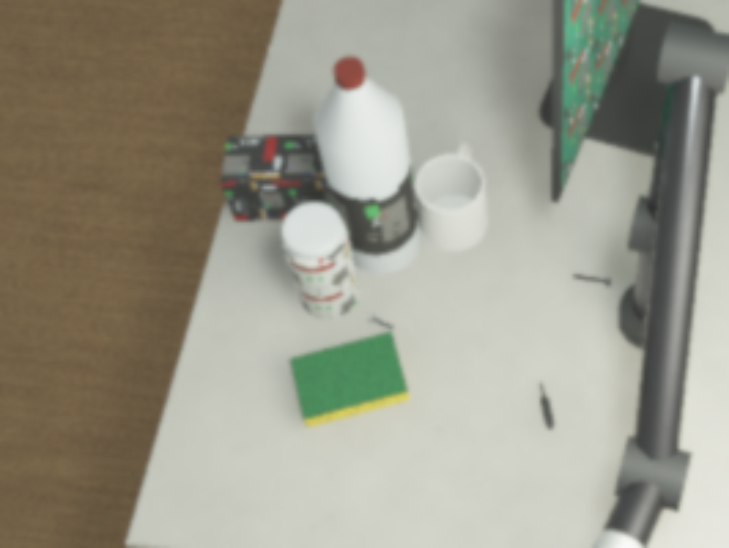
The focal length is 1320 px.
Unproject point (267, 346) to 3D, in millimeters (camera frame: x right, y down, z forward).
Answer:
(-104, 78, 1449)

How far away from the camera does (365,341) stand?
1409 mm

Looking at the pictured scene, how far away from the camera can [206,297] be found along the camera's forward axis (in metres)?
1.49

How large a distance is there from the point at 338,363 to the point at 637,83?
50.3cm

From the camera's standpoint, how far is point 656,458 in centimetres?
115.9

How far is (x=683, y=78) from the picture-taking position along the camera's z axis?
1119 millimetres

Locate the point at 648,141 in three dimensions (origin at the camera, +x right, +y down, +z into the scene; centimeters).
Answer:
(33.0, -15.4, 151.4)

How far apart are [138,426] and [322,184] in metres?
1.09

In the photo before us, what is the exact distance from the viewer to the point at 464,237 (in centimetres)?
145.8

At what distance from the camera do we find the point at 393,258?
1.46 m

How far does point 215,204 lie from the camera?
104.07 inches

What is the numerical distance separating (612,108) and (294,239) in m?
0.45

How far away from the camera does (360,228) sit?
4.591 ft
